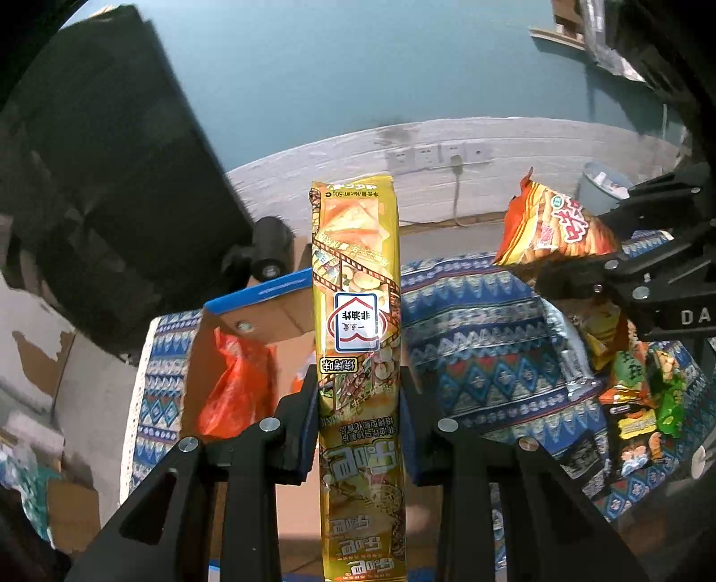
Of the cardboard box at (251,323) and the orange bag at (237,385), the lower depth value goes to the orange bag.
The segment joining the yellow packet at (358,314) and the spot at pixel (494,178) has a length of 929mm.
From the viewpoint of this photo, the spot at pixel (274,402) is 328mm away.
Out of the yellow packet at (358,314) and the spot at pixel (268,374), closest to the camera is the yellow packet at (358,314).
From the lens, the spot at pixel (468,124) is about 641mm away.
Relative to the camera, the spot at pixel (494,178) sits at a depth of 786mm.
